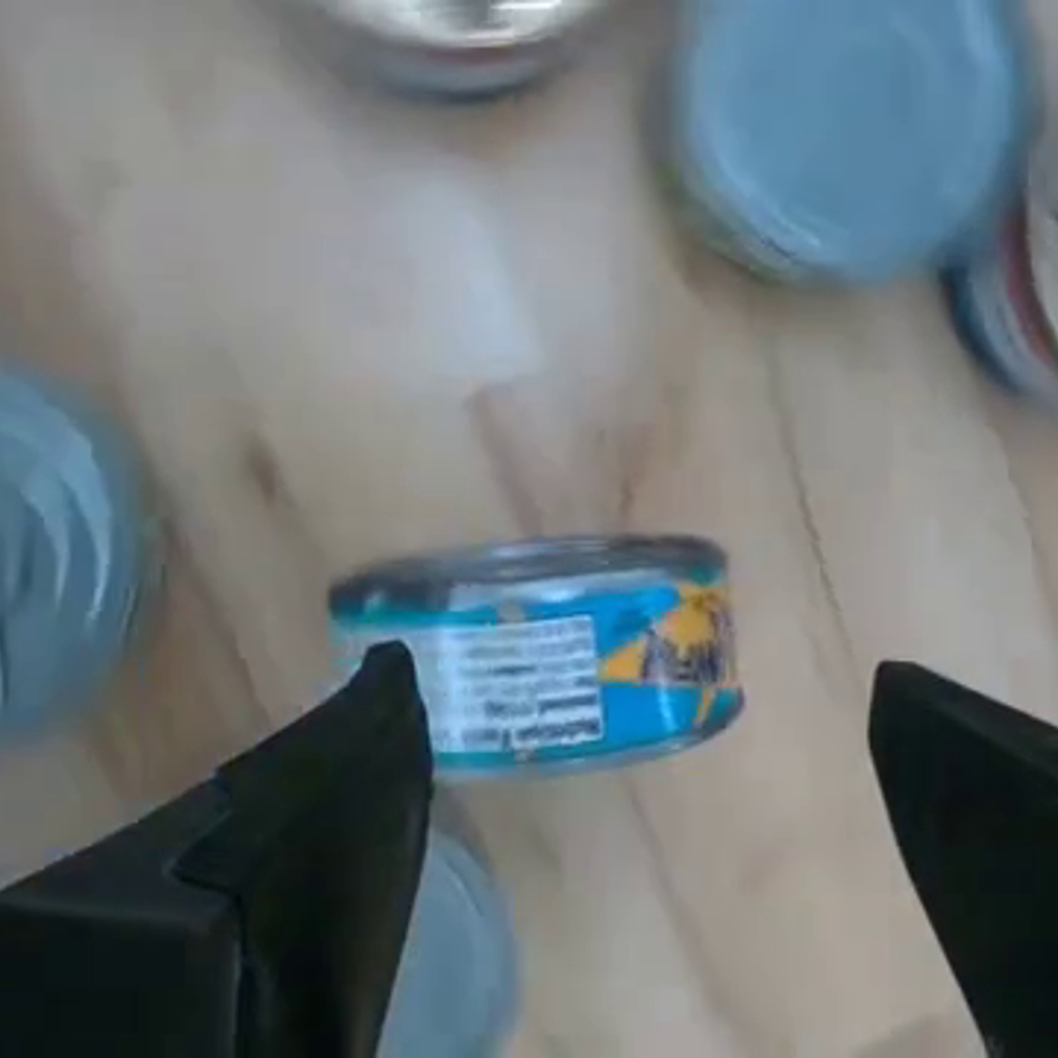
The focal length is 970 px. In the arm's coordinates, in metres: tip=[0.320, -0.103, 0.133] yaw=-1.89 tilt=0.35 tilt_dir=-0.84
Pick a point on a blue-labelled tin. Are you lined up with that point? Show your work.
Blue-labelled tin: pixel (539, 697)
Where the gripper would land: (590, 634)
Gap right in the picture ≈ -0.008 m
Gap up in the picture ≈ -0.010 m
Picture right, in the arm's axes = (cos(yaw), sin(yaw)) = (cos(-1.89), sin(-1.89)) = (-0.314, -0.949)
Picture up, in the arm's axes = (-sin(yaw), cos(yaw)) = (0.949, -0.314)
Move = gap right × picture right + gap up × picture up = -0.008 × (-0.314, -0.949) + (-0.010) × (0.949, -0.314) = (-0.007, 0.011) m
Target = tip + move = (0.320, -0.103) + (-0.007, 0.011) = (0.313, -0.092) m
Length of the move = √((-0.007)² + 0.011²) = 0.013 m
Lined up (within 0.02 m)? 0.013 < 0.02, so yes
